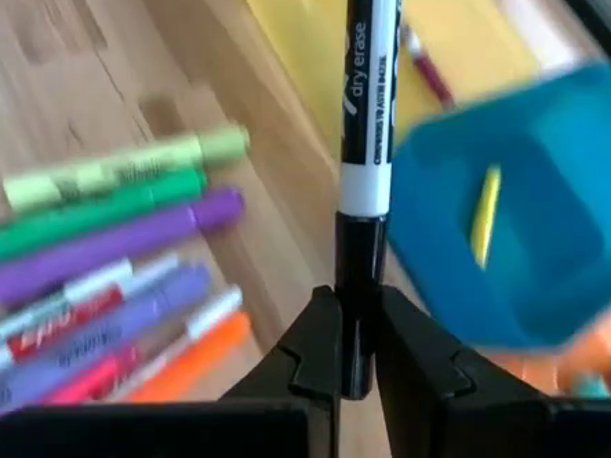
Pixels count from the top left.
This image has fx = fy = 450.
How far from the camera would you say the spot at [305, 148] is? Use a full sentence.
The photo places the spot at [305, 148] at a depth of 28.1 centimetres.
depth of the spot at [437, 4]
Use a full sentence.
The spot at [437, 4] lies at roughly 36.8 centimetres from the camera.
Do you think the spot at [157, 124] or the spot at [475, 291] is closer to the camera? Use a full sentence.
Comparing the spot at [157, 124] with the spot at [475, 291], the nearer to the camera is the spot at [475, 291].
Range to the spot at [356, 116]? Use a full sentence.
The depth of the spot at [356, 116] is 8.6 centimetres.
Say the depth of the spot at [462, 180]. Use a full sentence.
From the viewpoint of this photo, the spot at [462, 180] is 30.7 centimetres away.
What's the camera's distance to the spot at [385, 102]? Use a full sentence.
The distance from the camera to the spot at [385, 102] comes out to 8.5 centimetres.
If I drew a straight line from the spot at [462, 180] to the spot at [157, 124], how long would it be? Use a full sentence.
A straight line from the spot at [462, 180] to the spot at [157, 124] would be 20.1 centimetres long.
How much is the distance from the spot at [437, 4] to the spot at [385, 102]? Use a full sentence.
The actual distance between the spot at [437, 4] and the spot at [385, 102] is close to 33.9 centimetres.
